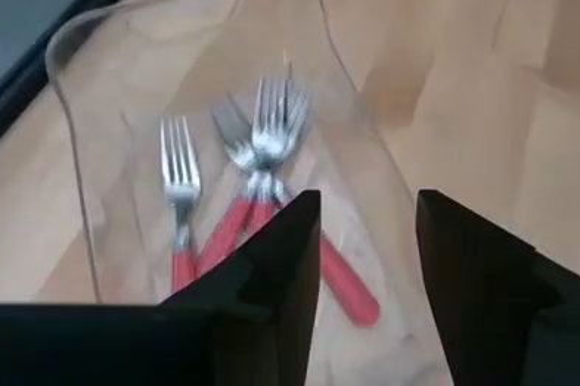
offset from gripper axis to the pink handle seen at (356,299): Right 1.1 cm, down 15.4 cm.
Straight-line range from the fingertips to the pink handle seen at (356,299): 21.7 cm.
